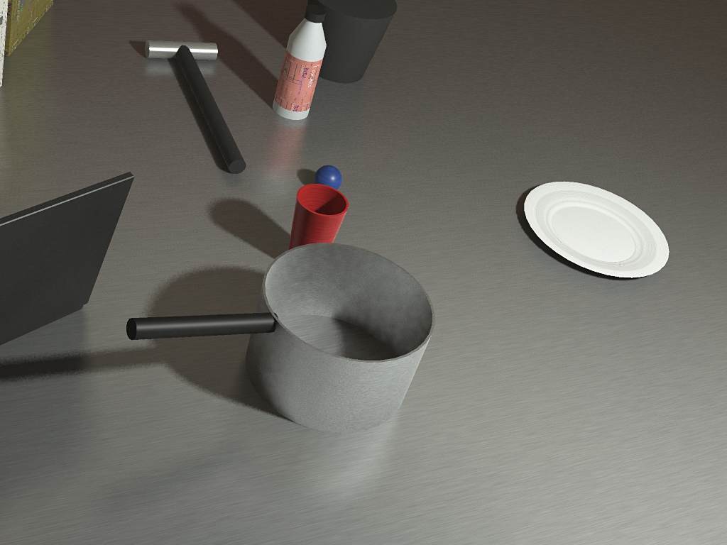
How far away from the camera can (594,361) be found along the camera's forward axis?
153.6cm

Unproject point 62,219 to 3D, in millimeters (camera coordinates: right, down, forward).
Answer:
(-303, -53, 1182)

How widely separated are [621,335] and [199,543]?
69.7 cm

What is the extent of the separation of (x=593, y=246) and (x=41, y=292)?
2.736 ft

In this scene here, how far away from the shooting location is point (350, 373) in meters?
1.258

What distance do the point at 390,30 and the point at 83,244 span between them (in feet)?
3.340

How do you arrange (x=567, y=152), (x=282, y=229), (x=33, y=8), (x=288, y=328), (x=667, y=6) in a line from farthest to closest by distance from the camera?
(x=667, y=6)
(x=567, y=152)
(x=33, y=8)
(x=282, y=229)
(x=288, y=328)

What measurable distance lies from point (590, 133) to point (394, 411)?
84.1 centimetres

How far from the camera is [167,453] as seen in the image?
4.049ft

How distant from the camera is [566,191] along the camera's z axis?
1821 mm

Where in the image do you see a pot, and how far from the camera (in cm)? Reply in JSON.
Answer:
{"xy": [333, 319], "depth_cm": 146.1}

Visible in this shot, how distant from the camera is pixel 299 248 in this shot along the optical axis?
4.500 ft

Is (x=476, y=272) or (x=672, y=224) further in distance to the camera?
(x=672, y=224)

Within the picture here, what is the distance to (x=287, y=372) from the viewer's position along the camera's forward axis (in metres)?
1.281

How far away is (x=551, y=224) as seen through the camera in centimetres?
175.3

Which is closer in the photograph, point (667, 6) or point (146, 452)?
point (146, 452)

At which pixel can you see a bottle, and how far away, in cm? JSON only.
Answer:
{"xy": [301, 66], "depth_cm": 174.4}

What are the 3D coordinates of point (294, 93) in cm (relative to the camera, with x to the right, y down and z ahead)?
(-10.4, -27.0, 177.2)

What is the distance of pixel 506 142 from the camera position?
191.6 cm
